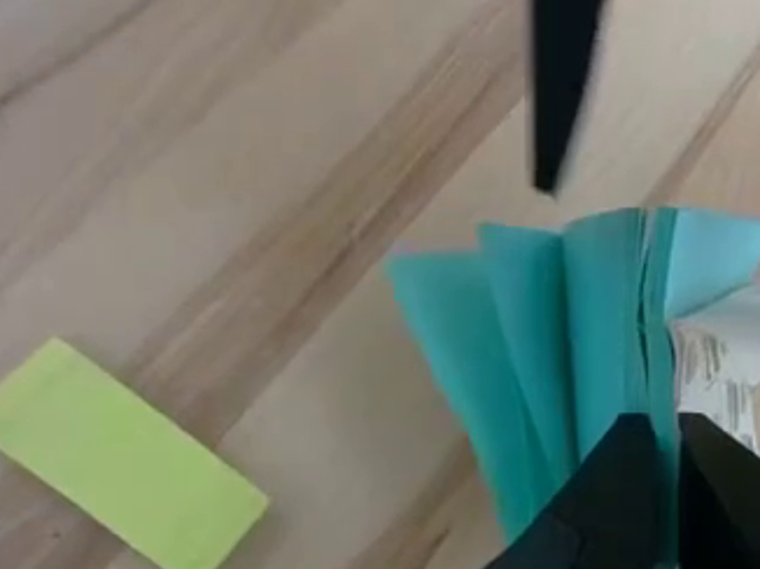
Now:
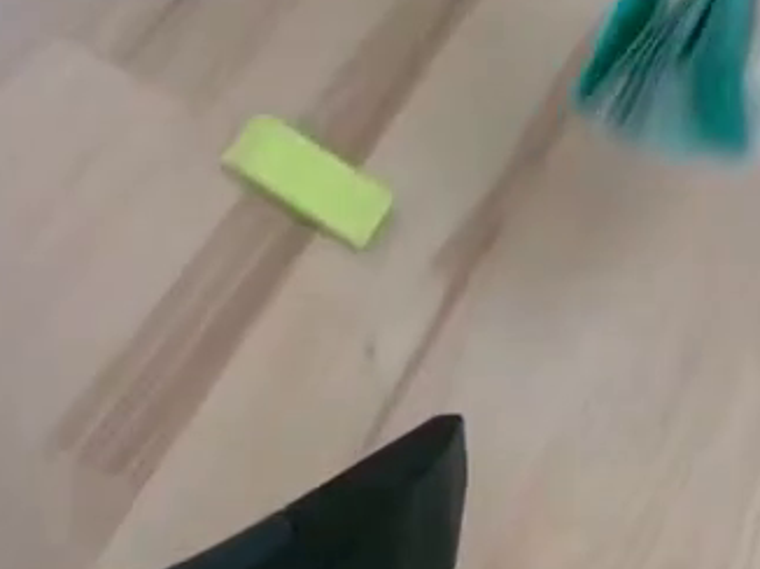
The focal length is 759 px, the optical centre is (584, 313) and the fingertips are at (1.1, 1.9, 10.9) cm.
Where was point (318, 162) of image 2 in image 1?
[143, 433]
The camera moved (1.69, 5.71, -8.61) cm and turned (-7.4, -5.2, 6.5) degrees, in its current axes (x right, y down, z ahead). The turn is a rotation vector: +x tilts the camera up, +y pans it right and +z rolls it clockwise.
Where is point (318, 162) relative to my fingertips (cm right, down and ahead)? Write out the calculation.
In image 1: (143, 433)
Lens distortion: small
With the camera's turn undone = (143, 433) rotated by (7.4, 5.2, -6.5) degrees = (246, 373)
Parallax in y = 373 - 162 = 211 px
Pixels from centre = 373 - 313 = 60 px
Depth = (focal length × move down - pixels from centre × move ahead) / parallax = (759 × 5.71 - 60 × (-8.61)) / 211 = (4333.89 - (-516.6)) / 211 = 4850.49 / 211 = 23.0 cm
Right of the camera = (x - centre x) × depth / focal length = (318 - 584) × 23.0 / 759 = -8.1 cm
Down from the camera = (y - centre y) × depth / focal length = (162 - 313) × 23.0 / 759 = -4.6 cm
From the fingertips = (right, down, depth) - fingertips = (-8.1, -4.6, 23.0) - (1.1, 1.9, 10.9) = (-9.2, -6.5, 12.1) cm
Between the fingers? no
